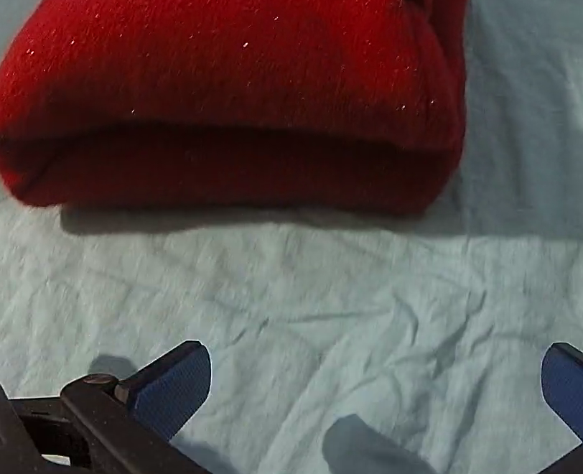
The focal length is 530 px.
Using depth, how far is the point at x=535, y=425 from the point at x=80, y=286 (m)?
0.195 m.
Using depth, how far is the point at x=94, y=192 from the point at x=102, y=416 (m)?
0.168 m.
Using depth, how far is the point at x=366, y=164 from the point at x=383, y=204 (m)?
0.020 m.
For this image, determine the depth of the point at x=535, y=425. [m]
0.167 m.
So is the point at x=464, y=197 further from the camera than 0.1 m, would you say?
Yes.
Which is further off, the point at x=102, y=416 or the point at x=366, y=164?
The point at x=366, y=164.
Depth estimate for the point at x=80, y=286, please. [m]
0.226 m.
